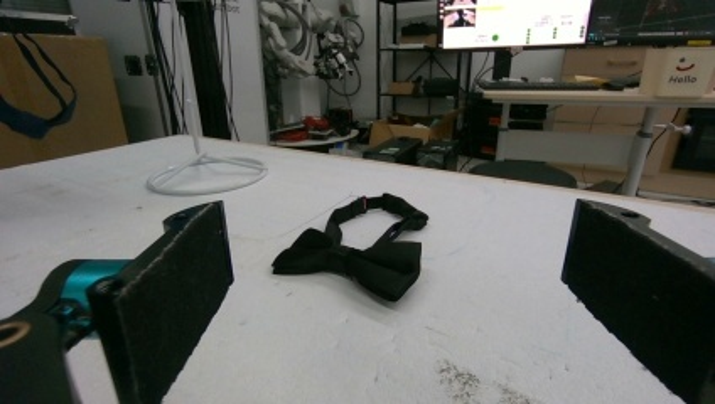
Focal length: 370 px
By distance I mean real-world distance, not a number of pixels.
Operator: I want to know how far pixel (319, 83) is from pixel (21, 148). Use a full sentence.
Robot: The estimated distance from pixel (21, 148) to pixel (319, 83) is 2.36 metres.
Operator: Tell me which of pixel (21, 148) and pixel (354, 78) is more distant from the lens. Use a full sentence.
Robot: Looking at pixel (21, 148) and pixel (354, 78), the one further back is pixel (354, 78).
Operator: Find which of pixel (403, 325) and pixel (319, 83) lies farther from the camera. Use a full sentence.
Robot: Of the pair pixel (403, 325) and pixel (319, 83), the one farther out is pixel (319, 83).
Operator: How far is pixel (520, 118) from pixel (459, 51)? Use a full sentence.
Robot: The 3D distance between pixel (520, 118) and pixel (459, 51) comes to 1.06 metres.
